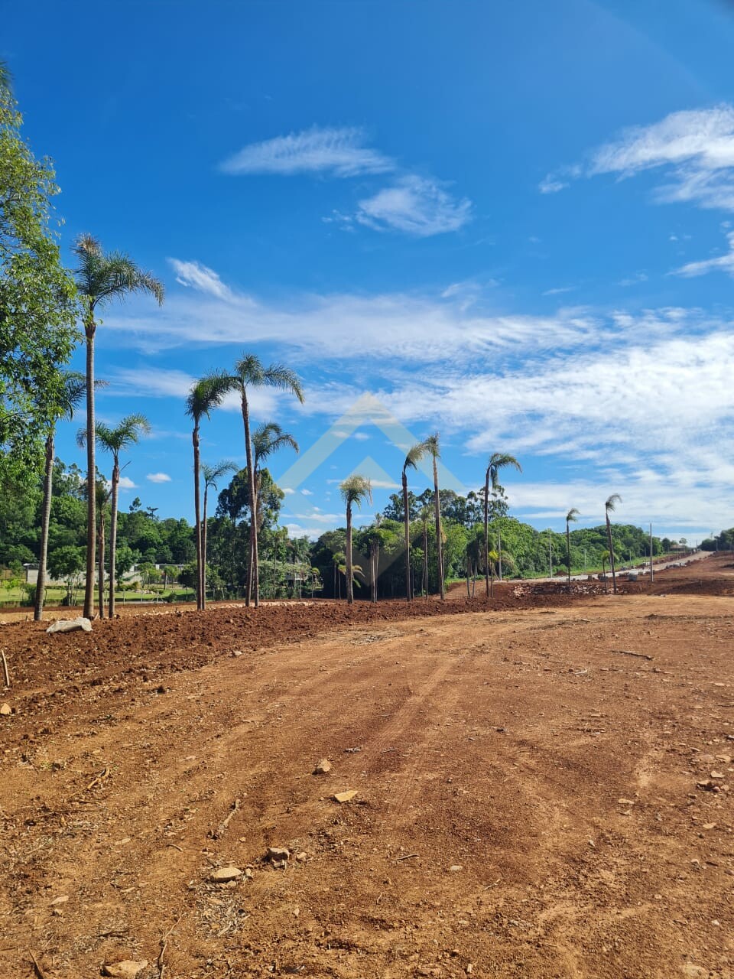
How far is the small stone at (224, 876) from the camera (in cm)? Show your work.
Edges: (209, 878), (242, 871)
Real size ≈ 22.7 cm
Apparent size = sqrt((242 - 209)^2 + (878 - 871)^2) = 34 px
Focal length ≈ 590 px
Distance from the camera = focal length * real size / apparent size = 590 * 22.7 / 34 = 393.9 cm
